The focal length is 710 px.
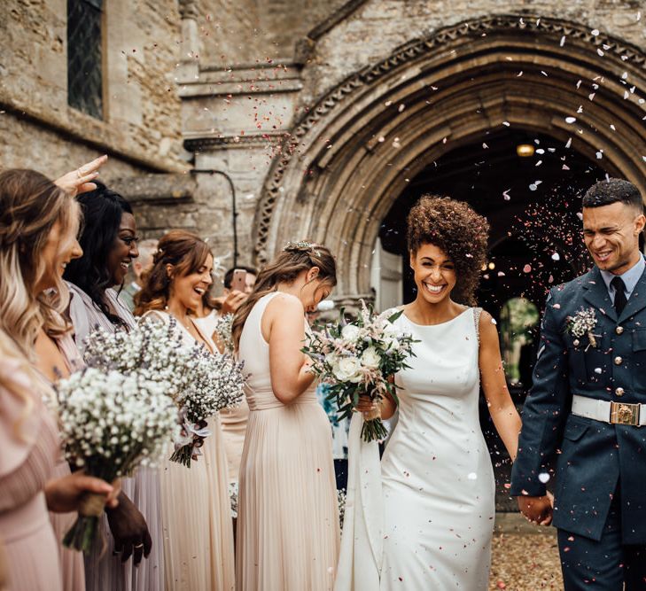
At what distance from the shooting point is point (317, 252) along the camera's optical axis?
3598mm

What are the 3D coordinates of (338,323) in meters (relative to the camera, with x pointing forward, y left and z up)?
(3.24, -0.07, -0.13)

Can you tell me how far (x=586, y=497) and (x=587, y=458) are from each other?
0.50ft

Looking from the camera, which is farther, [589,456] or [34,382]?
[589,456]

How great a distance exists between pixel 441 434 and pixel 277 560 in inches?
37.6

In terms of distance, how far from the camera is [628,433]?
277 centimetres

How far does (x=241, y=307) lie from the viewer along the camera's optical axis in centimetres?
360

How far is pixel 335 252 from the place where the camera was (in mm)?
8555

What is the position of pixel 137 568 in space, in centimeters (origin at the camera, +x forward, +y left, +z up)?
(283, 73, -108)

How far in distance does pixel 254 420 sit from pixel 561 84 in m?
6.14

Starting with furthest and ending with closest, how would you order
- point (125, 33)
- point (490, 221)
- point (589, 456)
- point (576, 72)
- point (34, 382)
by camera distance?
point (490, 221), point (125, 33), point (576, 72), point (589, 456), point (34, 382)

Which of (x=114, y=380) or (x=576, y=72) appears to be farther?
(x=576, y=72)

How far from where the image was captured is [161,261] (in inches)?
156

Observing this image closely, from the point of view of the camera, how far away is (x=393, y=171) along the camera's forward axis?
28.2ft

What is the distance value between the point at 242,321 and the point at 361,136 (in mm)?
5151

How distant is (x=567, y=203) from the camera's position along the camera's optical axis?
12.8 m

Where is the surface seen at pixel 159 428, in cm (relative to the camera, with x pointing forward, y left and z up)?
(196, 45, -36)

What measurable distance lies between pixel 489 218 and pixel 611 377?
12.2 meters

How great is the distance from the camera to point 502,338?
23.6 meters

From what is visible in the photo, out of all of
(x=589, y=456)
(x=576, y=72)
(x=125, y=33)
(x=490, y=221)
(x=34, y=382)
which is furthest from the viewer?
(x=490, y=221)

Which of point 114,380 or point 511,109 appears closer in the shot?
point 114,380

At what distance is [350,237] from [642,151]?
11.1 feet

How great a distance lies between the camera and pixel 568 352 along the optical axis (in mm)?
2980
